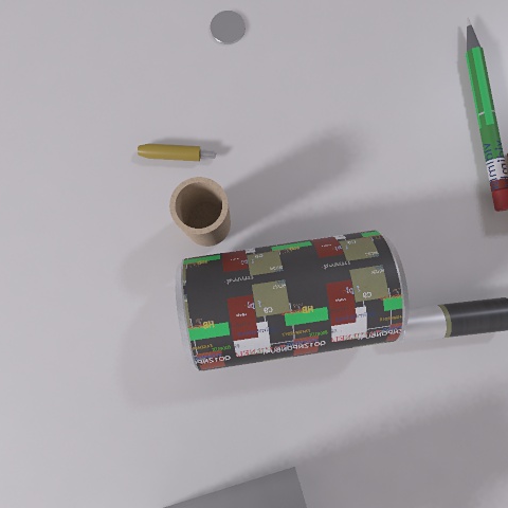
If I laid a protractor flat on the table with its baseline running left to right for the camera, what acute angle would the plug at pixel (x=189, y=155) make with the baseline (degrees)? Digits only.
3
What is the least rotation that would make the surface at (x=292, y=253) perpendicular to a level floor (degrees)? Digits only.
41
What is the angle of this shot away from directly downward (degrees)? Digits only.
7
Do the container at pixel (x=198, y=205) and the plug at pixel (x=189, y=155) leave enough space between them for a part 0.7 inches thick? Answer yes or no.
Yes
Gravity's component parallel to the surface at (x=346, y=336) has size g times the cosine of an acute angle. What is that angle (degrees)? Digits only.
42
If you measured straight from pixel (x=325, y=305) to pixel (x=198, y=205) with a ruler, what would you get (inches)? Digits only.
4.5
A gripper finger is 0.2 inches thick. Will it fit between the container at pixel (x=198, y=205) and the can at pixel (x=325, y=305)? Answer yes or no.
Yes
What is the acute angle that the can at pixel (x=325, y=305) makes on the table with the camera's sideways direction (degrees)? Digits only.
9
